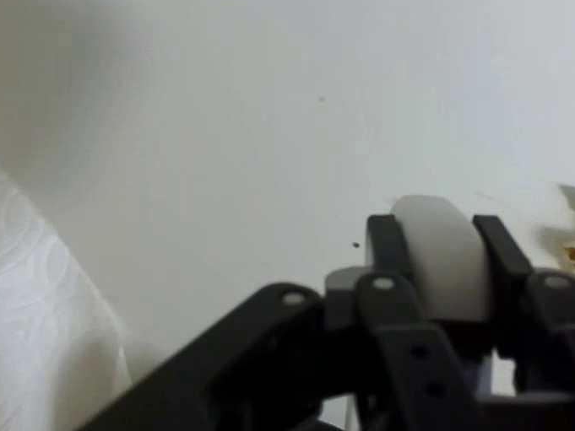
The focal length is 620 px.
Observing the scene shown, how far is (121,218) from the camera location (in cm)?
28.6

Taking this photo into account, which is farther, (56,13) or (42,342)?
(42,342)

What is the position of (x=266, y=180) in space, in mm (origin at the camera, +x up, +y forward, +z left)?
(15, 268, 9)

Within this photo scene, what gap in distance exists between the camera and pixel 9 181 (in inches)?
11.41

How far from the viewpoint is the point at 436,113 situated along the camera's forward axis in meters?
0.25

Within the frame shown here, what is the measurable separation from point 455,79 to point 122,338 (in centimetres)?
19.5

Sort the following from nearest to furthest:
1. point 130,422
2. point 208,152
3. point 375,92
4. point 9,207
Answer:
1. point 130,422
2. point 375,92
3. point 208,152
4. point 9,207

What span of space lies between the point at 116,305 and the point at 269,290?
194 mm

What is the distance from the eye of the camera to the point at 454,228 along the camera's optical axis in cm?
15.9

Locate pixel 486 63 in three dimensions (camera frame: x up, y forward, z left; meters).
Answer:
(0.060, 0.238, -0.079)

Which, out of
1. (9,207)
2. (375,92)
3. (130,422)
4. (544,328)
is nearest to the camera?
(130,422)

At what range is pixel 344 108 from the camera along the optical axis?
253 mm

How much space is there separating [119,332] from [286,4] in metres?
0.17

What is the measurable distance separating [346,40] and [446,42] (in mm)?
39

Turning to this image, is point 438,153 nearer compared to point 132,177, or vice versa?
point 438,153

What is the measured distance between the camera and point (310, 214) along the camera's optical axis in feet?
0.89

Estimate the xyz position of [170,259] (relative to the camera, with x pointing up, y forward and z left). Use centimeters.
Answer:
(-2.0, 28.8, 5.3)

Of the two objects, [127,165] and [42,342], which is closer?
[127,165]

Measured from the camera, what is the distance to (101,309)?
302mm

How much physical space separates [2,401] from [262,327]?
0.789ft

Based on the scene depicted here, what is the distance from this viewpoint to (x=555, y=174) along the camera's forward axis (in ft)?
0.81

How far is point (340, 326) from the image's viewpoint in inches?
4.77
